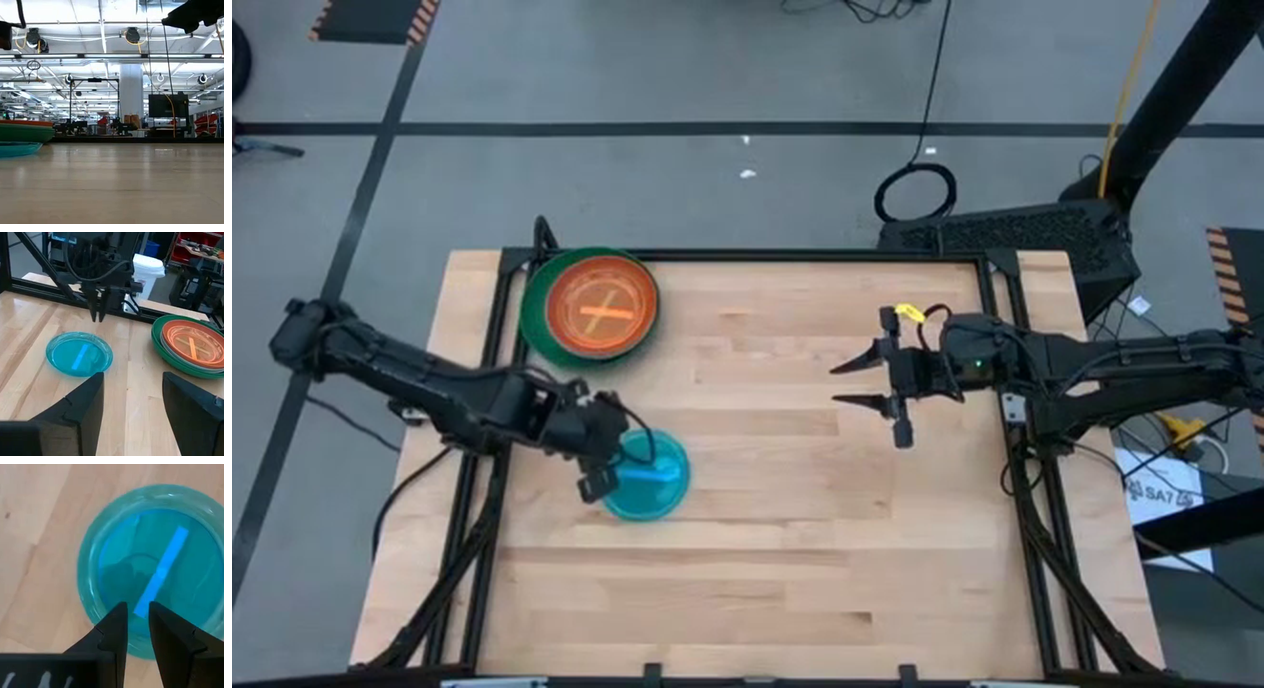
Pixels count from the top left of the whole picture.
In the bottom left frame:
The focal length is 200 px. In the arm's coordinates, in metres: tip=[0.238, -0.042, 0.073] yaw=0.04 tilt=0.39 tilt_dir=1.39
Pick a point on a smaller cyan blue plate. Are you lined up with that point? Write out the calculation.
Smaller cyan blue plate: at (167, 570)
Spot straight below the gripper: (121, 600)
Offset right in the picture ≈ 0.042 m
Offset up in the picture ≈ 0.028 m
Picture right, in the arm's axes = (cos(yaw), sin(yaw)) = (cos(0.04), sin(0.04)) = (0.999, 0.040)
Picture up, in the arm's axes = (-sin(yaw), cos(yaw)) = (-0.040, 0.999)
Move = offset right * picture right + offset up * picture up = 0.042 * (0.999, 0.040) + 0.028 * (-0.040, 0.999) = (0.041, 0.030) m
Goal = tip + move = (0.238, -0.042) + (0.041, 0.030) = (0.279, -0.012) m
Distance to move = sqrt(0.041^2 + 0.030^2) = 0.051 m
Lined up (within 0.02 m)? 0.051 >= 0.02, so no
